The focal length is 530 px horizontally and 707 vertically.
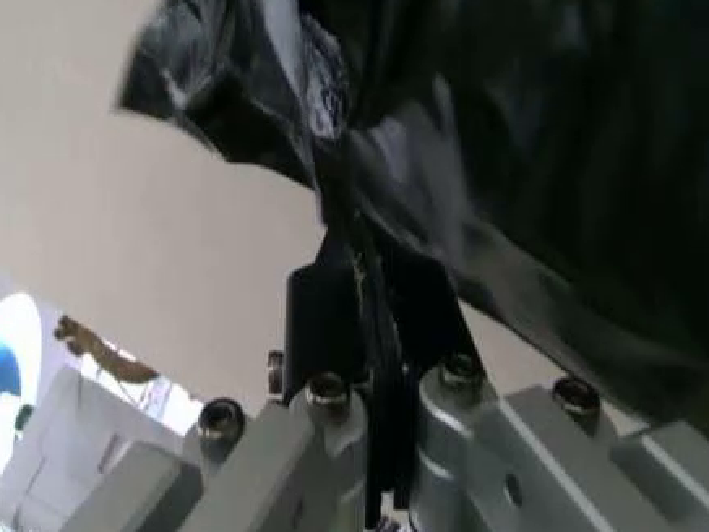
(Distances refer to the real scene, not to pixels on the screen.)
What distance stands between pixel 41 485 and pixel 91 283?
30.25 inches

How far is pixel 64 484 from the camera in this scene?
3.764ft

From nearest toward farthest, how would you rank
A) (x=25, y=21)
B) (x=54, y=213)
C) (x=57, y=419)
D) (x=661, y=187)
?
(x=661, y=187) → (x=25, y=21) → (x=54, y=213) → (x=57, y=419)

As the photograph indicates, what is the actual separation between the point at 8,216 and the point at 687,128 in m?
0.622

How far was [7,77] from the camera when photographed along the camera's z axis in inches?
16.32

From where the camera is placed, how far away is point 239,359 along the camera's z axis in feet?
1.899

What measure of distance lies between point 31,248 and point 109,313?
10.6cm

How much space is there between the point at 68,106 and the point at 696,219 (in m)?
0.427

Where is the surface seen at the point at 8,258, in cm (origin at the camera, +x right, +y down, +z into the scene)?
(-43.5, -0.6, 61.7)

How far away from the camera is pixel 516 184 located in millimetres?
235

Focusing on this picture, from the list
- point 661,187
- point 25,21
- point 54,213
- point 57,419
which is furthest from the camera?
point 57,419

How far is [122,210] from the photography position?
47.8 cm

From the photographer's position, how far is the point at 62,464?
1.160 m

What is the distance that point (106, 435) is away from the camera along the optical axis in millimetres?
1216

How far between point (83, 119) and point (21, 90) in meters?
0.061

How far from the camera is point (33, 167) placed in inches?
19.00

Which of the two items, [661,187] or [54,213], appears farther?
[54,213]

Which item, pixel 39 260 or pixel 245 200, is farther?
pixel 39 260

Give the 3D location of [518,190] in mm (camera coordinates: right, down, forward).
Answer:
(69, -25, 235)

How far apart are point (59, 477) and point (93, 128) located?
972 millimetres

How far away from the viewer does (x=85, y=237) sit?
52.9cm

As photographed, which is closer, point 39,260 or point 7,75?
point 7,75

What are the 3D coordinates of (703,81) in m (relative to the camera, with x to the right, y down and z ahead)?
(0.132, -0.053, 0.215)
